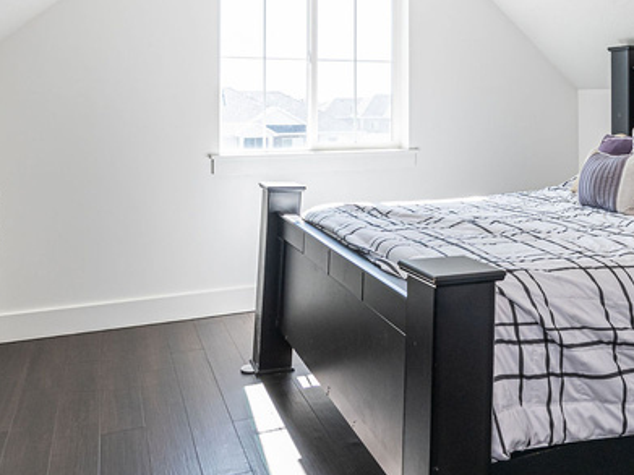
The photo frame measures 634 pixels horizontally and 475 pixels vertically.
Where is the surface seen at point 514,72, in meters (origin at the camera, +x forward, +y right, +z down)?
(4.68, 1.32, -1.10)

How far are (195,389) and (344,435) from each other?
0.76 meters

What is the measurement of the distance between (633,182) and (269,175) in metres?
2.10

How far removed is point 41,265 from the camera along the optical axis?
160 inches

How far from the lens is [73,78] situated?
157 inches

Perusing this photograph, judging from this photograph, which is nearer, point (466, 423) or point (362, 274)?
point (466, 423)

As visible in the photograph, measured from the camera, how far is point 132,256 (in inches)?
165

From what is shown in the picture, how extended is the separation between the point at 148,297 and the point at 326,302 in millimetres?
1848

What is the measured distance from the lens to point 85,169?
4059mm

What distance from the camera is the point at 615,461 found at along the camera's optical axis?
191 centimetres

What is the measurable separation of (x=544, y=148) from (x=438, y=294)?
3.57 m

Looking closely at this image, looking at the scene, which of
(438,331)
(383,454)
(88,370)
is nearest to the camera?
(438,331)

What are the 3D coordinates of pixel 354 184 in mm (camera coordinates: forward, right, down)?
(4490, 246, -338)

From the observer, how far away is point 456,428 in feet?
5.43

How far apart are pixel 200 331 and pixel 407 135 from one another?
1.65 meters

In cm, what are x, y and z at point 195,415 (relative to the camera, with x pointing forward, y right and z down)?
(304, -43, 65)

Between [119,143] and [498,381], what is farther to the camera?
[119,143]

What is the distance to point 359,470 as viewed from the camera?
2.57 m

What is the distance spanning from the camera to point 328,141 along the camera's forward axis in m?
4.49

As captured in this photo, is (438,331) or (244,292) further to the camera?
(244,292)

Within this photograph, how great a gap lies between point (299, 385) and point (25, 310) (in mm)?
1580

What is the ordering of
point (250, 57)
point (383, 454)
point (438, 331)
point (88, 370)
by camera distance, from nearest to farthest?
1. point (438, 331)
2. point (383, 454)
3. point (88, 370)
4. point (250, 57)

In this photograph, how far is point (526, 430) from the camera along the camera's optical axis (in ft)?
5.76
